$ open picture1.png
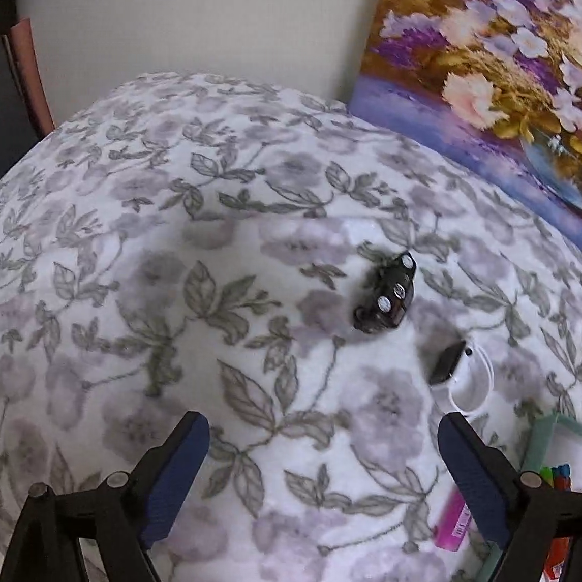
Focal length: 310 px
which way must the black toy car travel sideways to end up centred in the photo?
Left.

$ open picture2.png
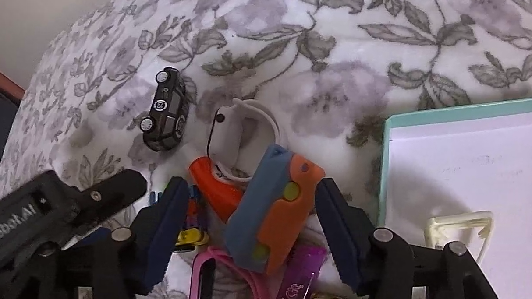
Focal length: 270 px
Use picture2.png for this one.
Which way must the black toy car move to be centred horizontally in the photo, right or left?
Right.

